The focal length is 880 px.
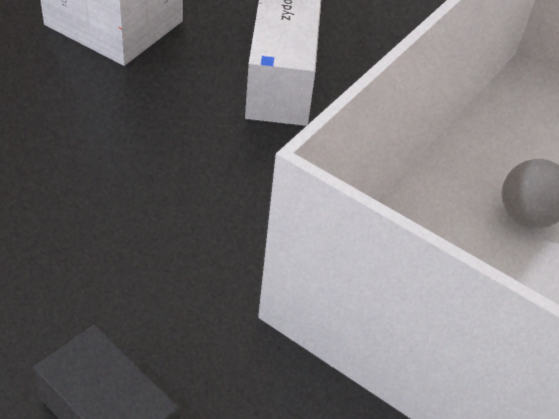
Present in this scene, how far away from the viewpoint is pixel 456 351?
0.372 m

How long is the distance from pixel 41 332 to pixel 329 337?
145 mm

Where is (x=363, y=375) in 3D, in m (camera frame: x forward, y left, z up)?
(0.428, -0.041, -0.081)

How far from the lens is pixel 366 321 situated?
15.72 inches

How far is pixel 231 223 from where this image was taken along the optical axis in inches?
19.64

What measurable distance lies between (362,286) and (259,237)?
0.119m

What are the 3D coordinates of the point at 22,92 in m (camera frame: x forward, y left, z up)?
(0.558, 0.163, 0.074)

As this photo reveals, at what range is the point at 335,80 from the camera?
59.0 cm

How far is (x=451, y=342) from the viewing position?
37.0 centimetres

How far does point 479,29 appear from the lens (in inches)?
20.12

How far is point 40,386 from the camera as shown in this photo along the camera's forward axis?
40.3cm

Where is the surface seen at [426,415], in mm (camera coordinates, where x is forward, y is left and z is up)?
(415, -70, -98)

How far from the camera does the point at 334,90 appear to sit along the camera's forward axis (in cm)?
58.3

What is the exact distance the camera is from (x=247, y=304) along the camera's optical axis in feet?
1.517
